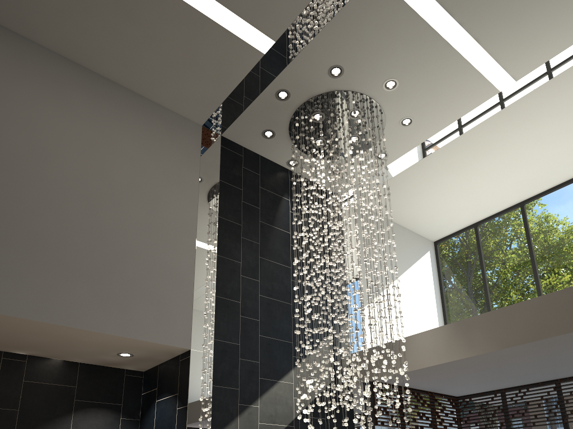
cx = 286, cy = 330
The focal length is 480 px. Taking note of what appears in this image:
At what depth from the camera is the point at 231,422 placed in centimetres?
557

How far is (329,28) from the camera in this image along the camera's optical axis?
203 inches

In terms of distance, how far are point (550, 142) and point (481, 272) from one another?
7.97 ft

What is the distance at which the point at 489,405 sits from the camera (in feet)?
26.4

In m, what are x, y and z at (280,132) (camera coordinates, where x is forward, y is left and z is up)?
(6.63, 0.09, 2.72)

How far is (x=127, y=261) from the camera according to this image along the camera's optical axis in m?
5.27

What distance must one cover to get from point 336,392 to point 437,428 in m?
2.23

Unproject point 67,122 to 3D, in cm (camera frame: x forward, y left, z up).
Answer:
(525, 238, 227)

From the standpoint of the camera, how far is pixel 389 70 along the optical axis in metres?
5.67

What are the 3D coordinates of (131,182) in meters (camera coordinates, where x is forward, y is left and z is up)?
(5.56, 1.79, 1.71)

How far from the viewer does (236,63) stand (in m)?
5.55

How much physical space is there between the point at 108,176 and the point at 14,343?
2086mm

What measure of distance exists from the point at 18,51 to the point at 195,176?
222cm

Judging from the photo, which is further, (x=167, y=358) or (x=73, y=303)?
(x=167, y=358)

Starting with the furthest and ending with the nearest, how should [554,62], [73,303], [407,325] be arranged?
[407,325] > [554,62] > [73,303]

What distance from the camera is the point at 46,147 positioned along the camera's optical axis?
198 inches

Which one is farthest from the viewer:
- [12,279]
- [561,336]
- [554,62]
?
[554,62]

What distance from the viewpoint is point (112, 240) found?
5218 millimetres

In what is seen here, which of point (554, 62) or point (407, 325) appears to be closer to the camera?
point (554, 62)

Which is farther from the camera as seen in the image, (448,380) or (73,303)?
(448,380)

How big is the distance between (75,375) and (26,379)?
547 millimetres

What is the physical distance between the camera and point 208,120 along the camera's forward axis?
6.39 metres

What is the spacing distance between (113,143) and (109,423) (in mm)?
3331
